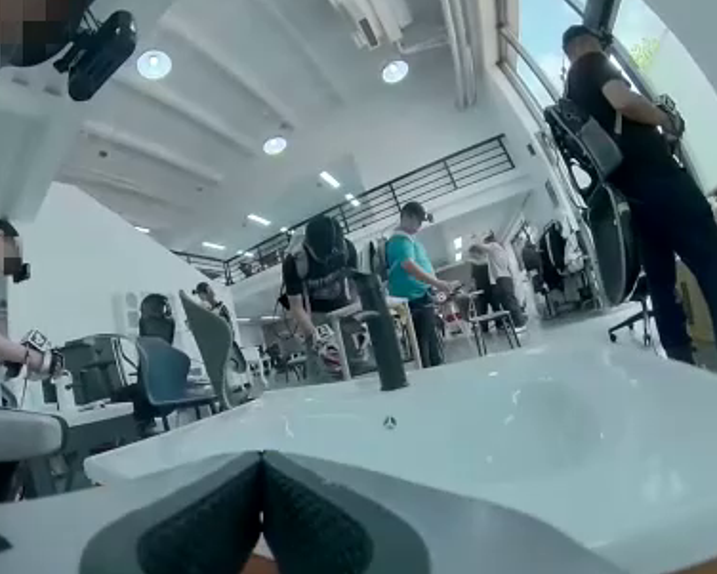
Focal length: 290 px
The photo places the surface at [412, 279] at a depth of 8 ft.
Weighing the surface at [25, 197] against the surface at [351, 61] for camera distance, the nearer is the surface at [25, 197].
The estimated depth of the surface at [273, 115] from the camera is 20 ft.
The range from the camera to the surface at [214, 241] is 27 ft.
